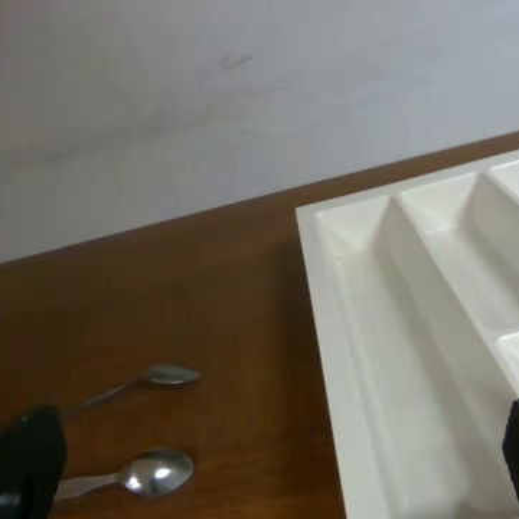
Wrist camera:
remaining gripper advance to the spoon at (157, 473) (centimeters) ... 12.5
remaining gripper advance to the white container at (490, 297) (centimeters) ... 23.9
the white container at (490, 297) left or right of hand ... right
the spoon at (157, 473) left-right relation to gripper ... left
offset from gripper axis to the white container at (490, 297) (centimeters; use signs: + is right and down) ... [15.5, 11.1]
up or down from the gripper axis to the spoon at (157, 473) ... down
